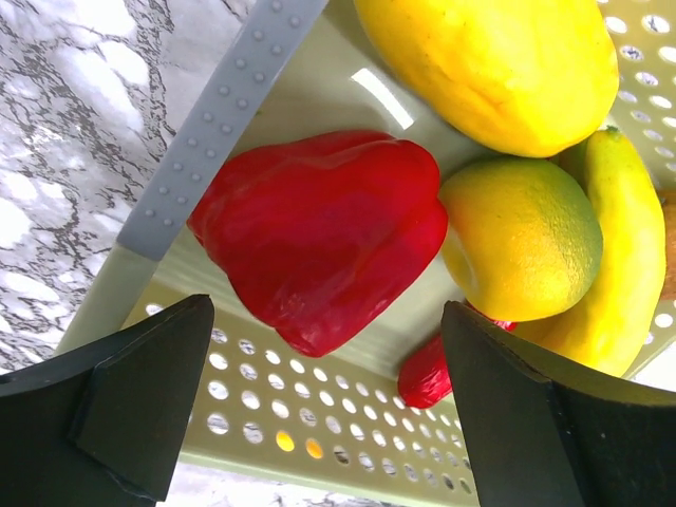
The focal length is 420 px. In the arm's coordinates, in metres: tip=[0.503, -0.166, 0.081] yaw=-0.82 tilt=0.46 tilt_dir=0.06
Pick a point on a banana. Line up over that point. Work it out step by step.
Banana: at (602, 333)
Where the gripper would land: (323, 310)
Offset right in the picture: about 0.131 m
Offset up in the picture: about -0.035 m
Picture right, in the arm's axes = (cos(yaw), sin(yaw)) = (cos(-0.82), sin(-0.82)) = (0.682, -0.731)
Picture up, in the arm's axes = (-sin(yaw), cos(yaw)) = (0.731, 0.682)
Move = offset right * picture right + offset up * picture up = 0.131 * (0.682, -0.731) + (-0.035) * (0.731, 0.682) = (0.064, -0.120) m
New position = tip + move = (0.503, -0.166) + (0.064, -0.120) = (0.567, -0.286) m
Distance to move = sqrt(0.064^2 + (-0.120)^2) = 0.136 m
Lined up before moving (within 0.02 m)? 0.136 >= 0.02, so no
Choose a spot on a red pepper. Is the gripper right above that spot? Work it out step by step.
Red pepper: at (320, 226)
Where the gripper would land: (323, 310)
Offset right in the picture: about 0.000 m
Offset up in the picture: about 0.033 m
Picture right, in the arm's axes = (cos(yaw), sin(yaw)) = (cos(-0.82), sin(-0.82)) = (0.682, -0.731)
Picture up, in the arm's axes = (-sin(yaw), cos(yaw)) = (0.731, 0.682)
Move = offset right * picture right + offset up * picture up = 0.000 * (0.682, -0.731) + 0.033 * (0.731, 0.682) = (0.024, 0.023) m
New position = tip + move = (0.503, -0.166) + (0.024, 0.023) = (0.527, -0.143) m
Distance to move = sqrt(0.024^2 + 0.023^2) = 0.033 m
Lined up (within 0.02 m)? 0.033 >= 0.02, so no
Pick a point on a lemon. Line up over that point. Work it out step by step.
Lemon: at (522, 248)
Where the gripper would land: (323, 310)
Offset right in the picture: about 0.075 m
Offset up in the picture: about 0.017 m
Picture right, in the arm's axes = (cos(yaw), sin(yaw)) = (cos(-0.82), sin(-0.82)) = (0.682, -0.731)
Picture up, in the arm's axes = (-sin(yaw), cos(yaw)) = (0.731, 0.682)
Move = offset right * picture right + offset up * picture up = 0.075 * (0.682, -0.731) + 0.017 * (0.731, 0.682) = (0.064, -0.043) m
New position = tip + move = (0.503, -0.166) + (0.064, -0.043) = (0.567, -0.209) m
Distance to move = sqrt(0.064^2 + (-0.043)^2) = 0.077 m
Lined up before moving (within 0.02 m)? 0.077 >= 0.02, so no
